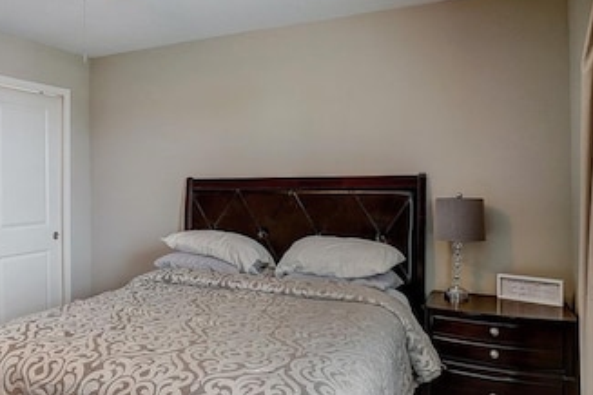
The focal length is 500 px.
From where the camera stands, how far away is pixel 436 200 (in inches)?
123

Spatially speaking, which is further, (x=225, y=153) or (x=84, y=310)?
(x=225, y=153)

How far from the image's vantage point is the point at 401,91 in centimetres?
345

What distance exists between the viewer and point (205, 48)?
3.87 meters

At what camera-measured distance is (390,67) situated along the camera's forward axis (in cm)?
347

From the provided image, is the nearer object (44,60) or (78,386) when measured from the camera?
(78,386)

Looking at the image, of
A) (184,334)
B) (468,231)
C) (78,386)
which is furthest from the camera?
(468,231)

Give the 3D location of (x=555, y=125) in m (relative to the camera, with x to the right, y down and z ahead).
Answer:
(1.40, -0.40, 3.20)

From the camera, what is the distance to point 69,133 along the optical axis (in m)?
3.97

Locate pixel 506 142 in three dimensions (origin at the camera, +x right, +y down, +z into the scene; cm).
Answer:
(118, -33, 328)

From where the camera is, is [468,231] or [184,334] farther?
[468,231]

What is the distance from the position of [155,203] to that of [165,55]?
123 centimetres

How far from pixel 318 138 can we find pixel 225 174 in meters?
0.76

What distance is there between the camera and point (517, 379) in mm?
2814

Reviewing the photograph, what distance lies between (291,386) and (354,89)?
243 centimetres

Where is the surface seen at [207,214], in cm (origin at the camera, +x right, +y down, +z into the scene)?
(-69, 13, 376)

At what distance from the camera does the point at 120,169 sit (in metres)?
4.14

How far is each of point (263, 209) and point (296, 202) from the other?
24cm

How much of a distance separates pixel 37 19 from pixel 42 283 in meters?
2.04

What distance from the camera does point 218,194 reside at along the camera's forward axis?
12.3 ft

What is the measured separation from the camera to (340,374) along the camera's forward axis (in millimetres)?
1673

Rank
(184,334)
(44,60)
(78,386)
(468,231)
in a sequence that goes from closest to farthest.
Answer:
1. (78,386)
2. (184,334)
3. (468,231)
4. (44,60)

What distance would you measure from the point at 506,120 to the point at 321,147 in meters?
1.10
